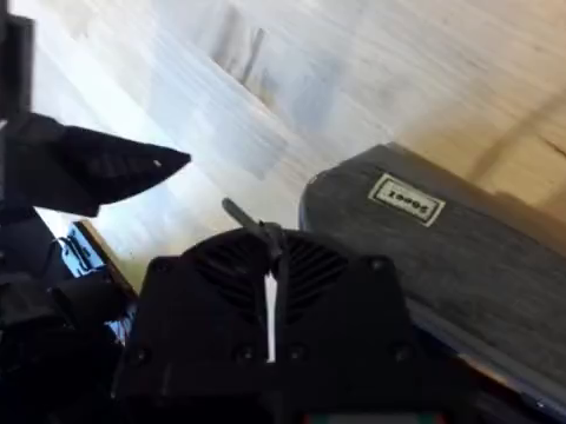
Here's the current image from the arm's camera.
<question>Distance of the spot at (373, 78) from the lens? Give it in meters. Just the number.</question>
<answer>0.286</answer>
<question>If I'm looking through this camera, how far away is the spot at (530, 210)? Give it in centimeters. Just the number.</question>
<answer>24.9</answer>
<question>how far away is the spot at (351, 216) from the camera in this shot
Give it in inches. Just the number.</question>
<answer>9.0</answer>
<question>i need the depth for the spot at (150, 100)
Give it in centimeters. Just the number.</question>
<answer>41.9</answer>
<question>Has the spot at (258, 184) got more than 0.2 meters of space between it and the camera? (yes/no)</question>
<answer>Yes</answer>
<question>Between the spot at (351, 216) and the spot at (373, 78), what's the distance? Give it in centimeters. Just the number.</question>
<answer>11.0</answer>
